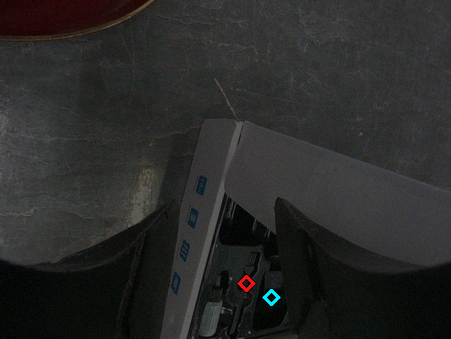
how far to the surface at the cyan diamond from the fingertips 18.1 cm
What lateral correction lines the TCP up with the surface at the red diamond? 1.8 cm right
